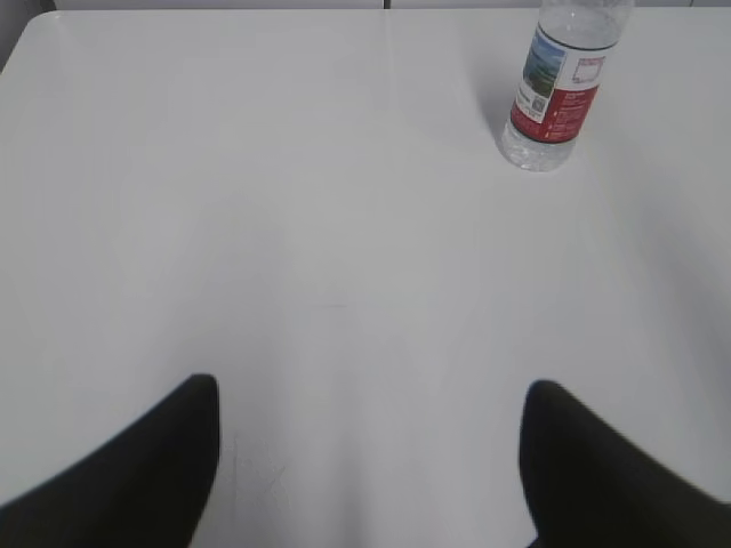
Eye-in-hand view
Input: Based on this camera view, which vertical direction (down or up) decreases the gripper's distance from the bottle?
Output: up
Input: Looking at the picture, are the fingertips to the right or to the left of the bottle?
Output: left
Input: Based on this photo, does the end effector appear left of the red label?
Output: yes
Input: Moving forward 60 cm, would the gripper's fingertips stop short of the bottle?
Output: no
